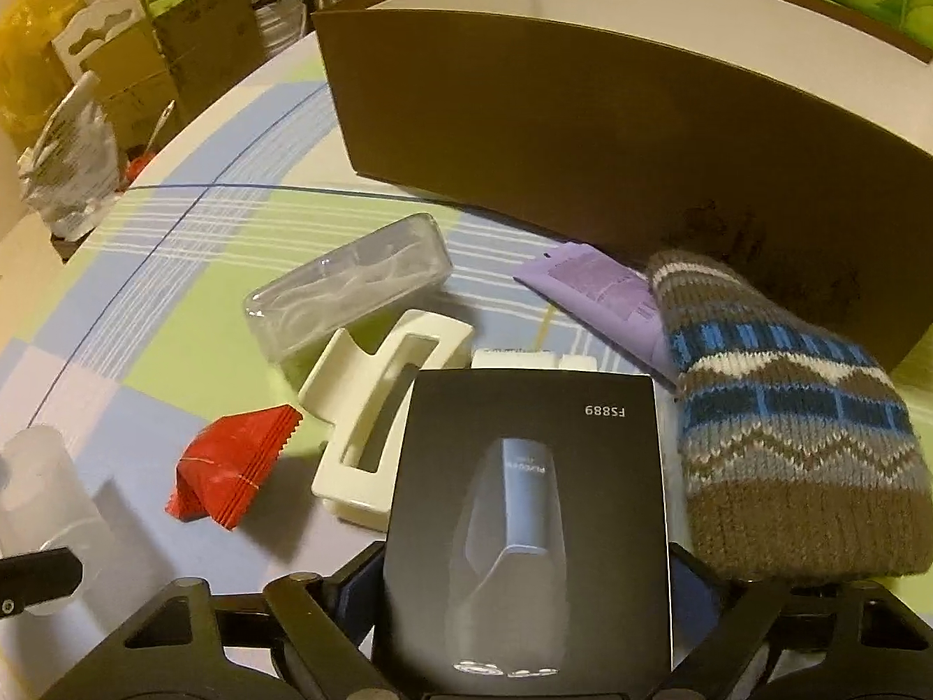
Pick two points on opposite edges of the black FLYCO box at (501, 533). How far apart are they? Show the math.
Real span ≈ 7.7 cm
Edges: (390, 529), (665, 540)
Span in pixels = √((665 − 390)² + (540 − 529)²) = 275 px
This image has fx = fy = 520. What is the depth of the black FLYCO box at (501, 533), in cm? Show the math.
Depth = focal length × real span / span in pixels = 520 × 7.7 / 275 = 14.6 cm
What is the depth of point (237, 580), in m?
0.18
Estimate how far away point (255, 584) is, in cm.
17.6
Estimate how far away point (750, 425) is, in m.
0.14
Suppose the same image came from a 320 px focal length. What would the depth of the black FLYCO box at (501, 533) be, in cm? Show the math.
Depth = focal length × real span / span in pixels = 320 × 7.7 / 275 = 9.0 cm
